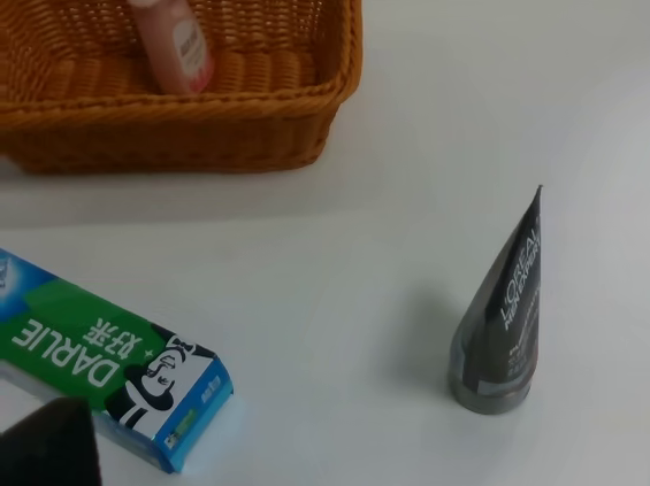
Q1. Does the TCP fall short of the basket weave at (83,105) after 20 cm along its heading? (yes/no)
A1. yes

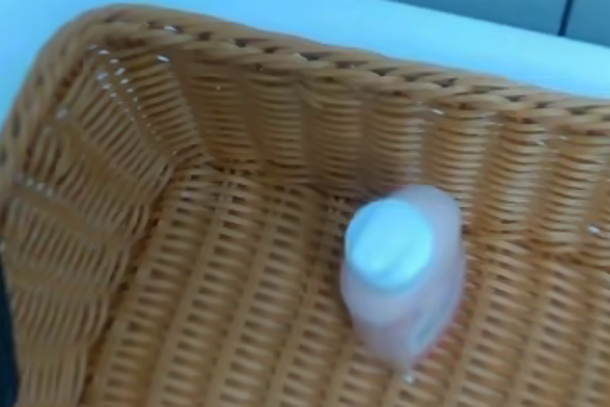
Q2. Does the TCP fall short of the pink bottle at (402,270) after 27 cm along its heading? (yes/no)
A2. no

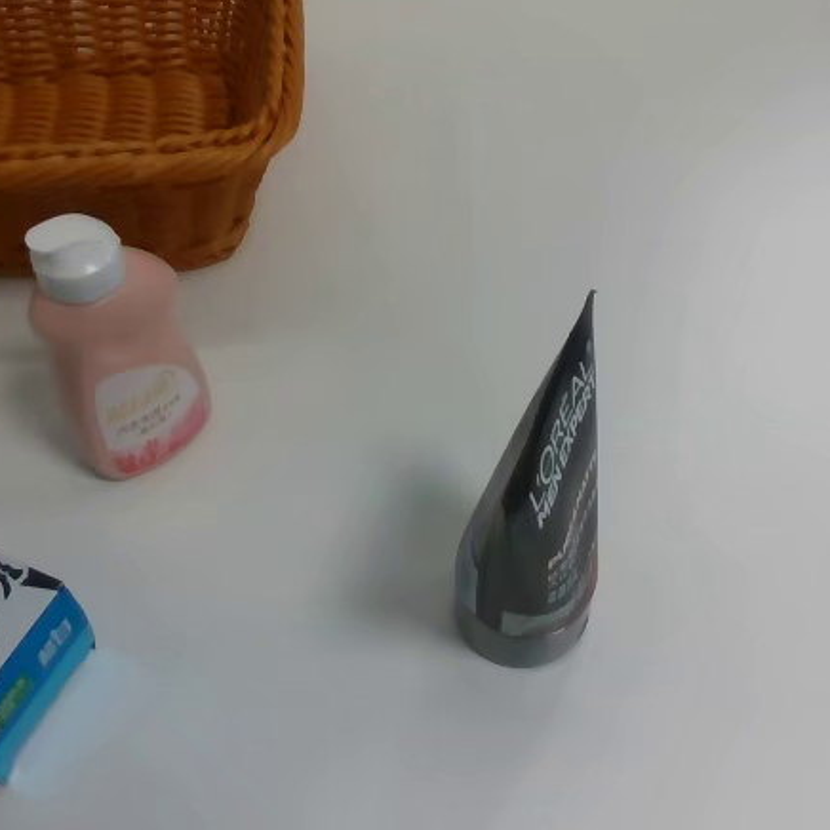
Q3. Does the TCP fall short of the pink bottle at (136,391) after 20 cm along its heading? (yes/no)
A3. yes

